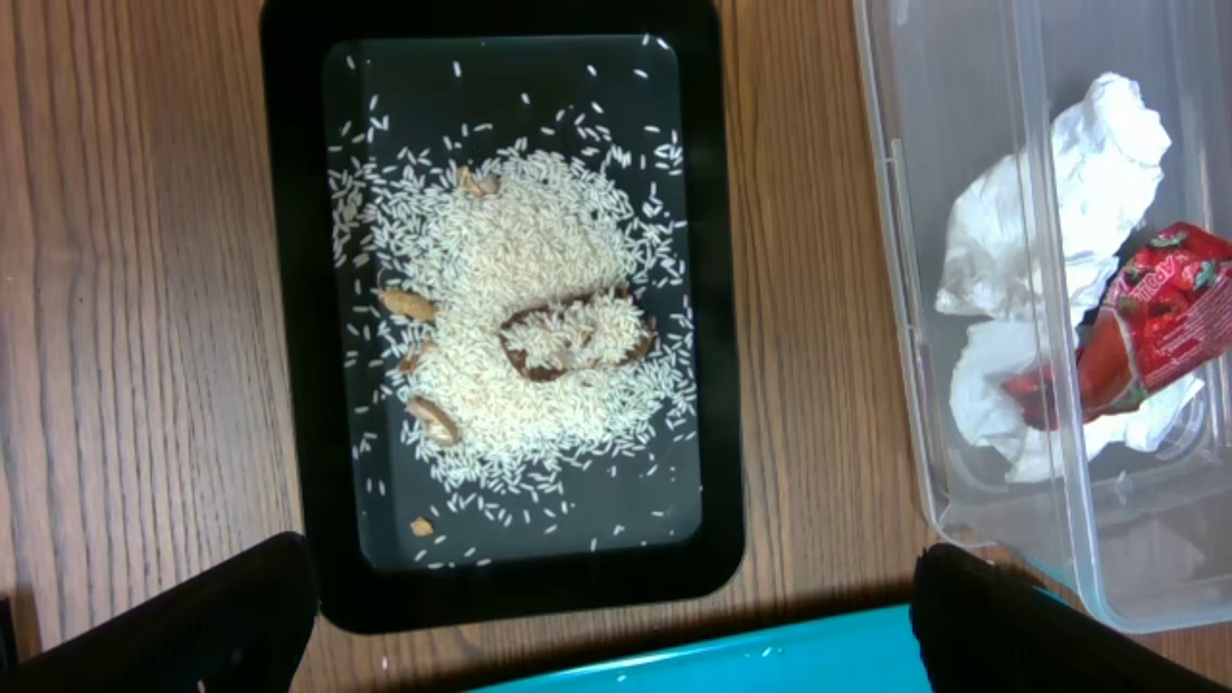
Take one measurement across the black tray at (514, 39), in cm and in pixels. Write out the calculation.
Physical size ≈ 20.9 cm
Opposite edges: (286, 318), (729, 290)
Size in the image = √((729 − 286)² + (318 − 290)²) = 444 px
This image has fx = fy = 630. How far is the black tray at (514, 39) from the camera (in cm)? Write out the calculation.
Distance = focal length × physical size ÷ size in the image = 630 × 20.9 ÷ 444 = 29.7 cm
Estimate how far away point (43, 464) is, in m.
0.277
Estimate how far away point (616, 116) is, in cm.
29.9
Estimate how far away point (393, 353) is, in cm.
29.1
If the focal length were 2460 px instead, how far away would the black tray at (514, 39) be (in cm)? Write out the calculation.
Distance = focal length × physical size ÷ size in the image = 2460 × 20.9 ÷ 444 = 115.8 cm
